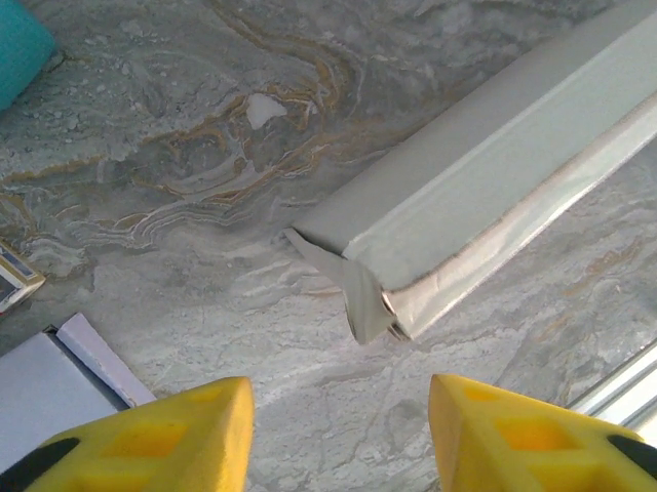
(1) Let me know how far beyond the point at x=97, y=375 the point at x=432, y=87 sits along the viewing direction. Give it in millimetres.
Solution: 55
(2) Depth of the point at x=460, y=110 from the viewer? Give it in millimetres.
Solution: 234
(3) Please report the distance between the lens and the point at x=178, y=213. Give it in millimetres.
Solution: 220
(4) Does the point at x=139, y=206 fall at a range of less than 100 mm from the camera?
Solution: no
